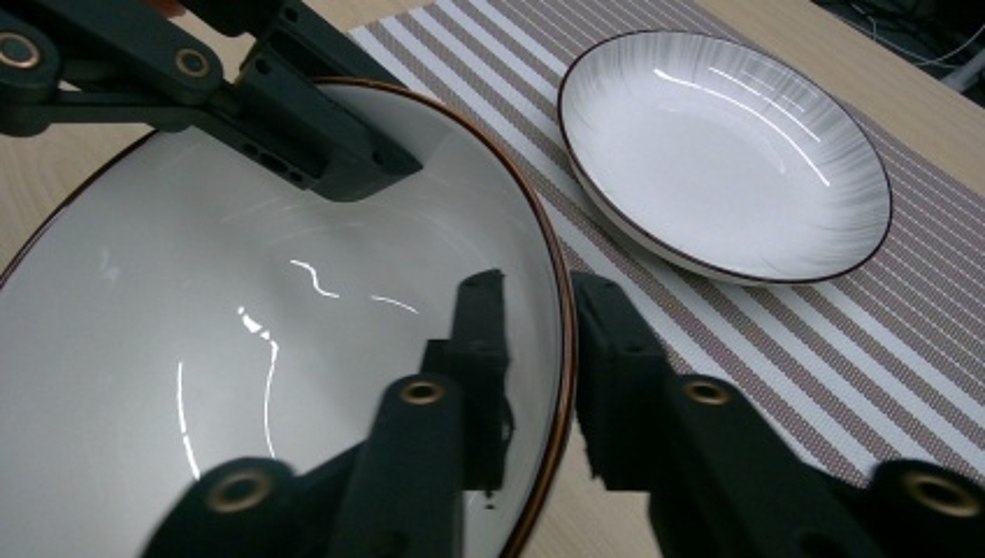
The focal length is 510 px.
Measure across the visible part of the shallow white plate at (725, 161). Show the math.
Actual size ≈ 17.7 cm
Edge pixels: (566, 82), (881, 240)
Apparent size = √((881 − 566)² + (240 − 82)²) = 352 px
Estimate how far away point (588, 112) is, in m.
0.289
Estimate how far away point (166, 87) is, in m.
0.084
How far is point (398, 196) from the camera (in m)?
0.114
